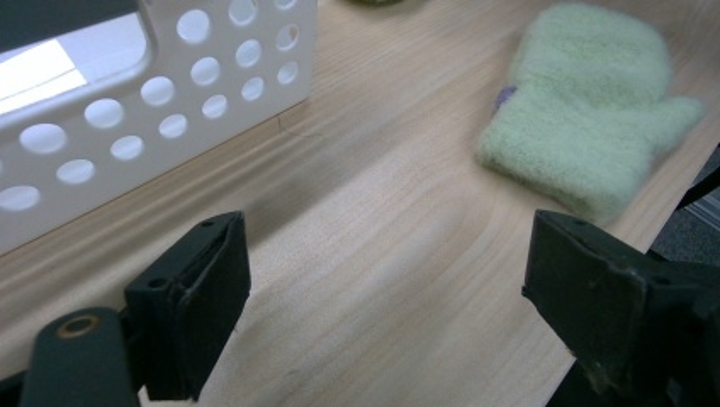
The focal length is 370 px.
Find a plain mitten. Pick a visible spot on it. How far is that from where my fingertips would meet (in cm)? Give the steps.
Where the fingertips would meet: pixel (391, 228), depth ≈ 11.4 cm
Plain mitten: pixel (586, 109), depth ≈ 16.2 cm
Ahead = object depth - fingertip depth = 16.2 - 11.4 = 4.8 cm
Right of the fingertips ≈ 9.0 cm
Down from the fingertips ≈ -4.9 cm
Distance = sqrt(ahead^2 + right^2 + down^2) = sqrt(4.8^2 + 9.0^2 + (-4.9)^2) = 11.3 cm
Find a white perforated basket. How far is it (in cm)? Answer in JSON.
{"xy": [153, 102], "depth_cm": 10.6}
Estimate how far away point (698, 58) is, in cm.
21.7
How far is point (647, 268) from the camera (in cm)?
6.3
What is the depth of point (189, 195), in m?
0.130
